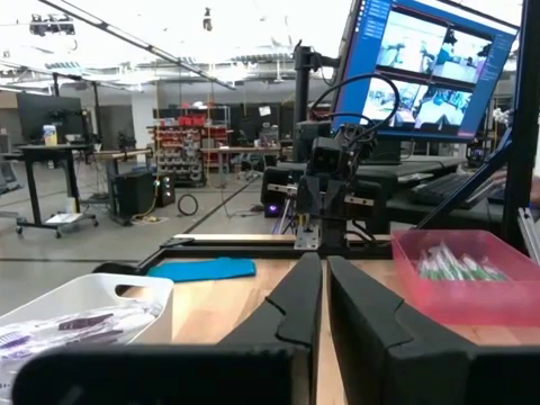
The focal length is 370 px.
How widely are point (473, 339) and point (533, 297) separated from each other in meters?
0.09

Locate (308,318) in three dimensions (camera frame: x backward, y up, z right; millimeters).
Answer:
(-67, -21, 7)

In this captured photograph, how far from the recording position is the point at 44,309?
339mm

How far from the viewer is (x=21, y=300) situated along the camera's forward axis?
2.00m

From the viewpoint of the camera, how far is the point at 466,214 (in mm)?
665

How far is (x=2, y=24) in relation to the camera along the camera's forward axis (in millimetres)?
3953

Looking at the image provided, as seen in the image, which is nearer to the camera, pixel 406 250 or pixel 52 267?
pixel 406 250

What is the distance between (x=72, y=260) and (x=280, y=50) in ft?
10.31

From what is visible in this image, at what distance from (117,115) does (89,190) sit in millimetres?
1073

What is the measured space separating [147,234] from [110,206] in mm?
672

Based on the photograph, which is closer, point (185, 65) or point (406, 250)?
point (406, 250)

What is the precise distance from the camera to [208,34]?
415.9 cm

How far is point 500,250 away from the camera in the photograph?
488 mm

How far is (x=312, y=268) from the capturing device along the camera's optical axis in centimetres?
9.5

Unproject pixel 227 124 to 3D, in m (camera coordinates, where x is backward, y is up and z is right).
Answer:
(-4.279, 0.909, -0.483)

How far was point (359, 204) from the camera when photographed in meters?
0.55

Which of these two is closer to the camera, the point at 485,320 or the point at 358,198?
the point at 485,320
